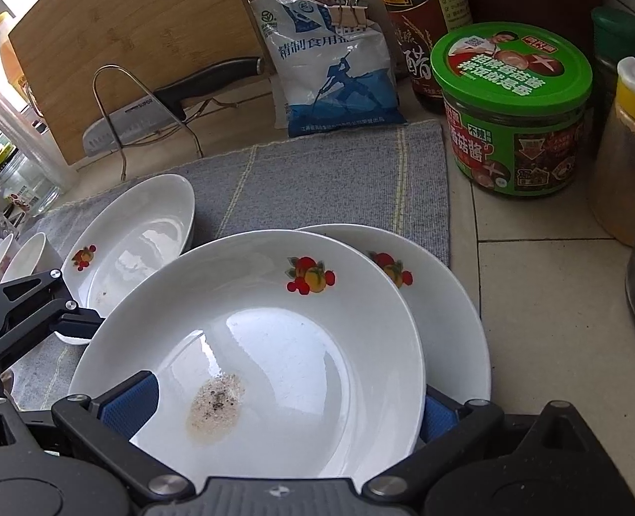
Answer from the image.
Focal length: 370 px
The cutting board located at (131,43): less than 0.71 m from camera? (Y/N) Y
what is distance of the point at (133,296) to the camera 0.178 m
How far does the camera sit from the point at (258,32)? 0.316 m
What is the distance between the point at (258,32) and the cutting board located at (131,43), measured point to point? 0.151 m
Tell me how far into the scene the point at (256,217) sits, measured from the camera. 0.289 m
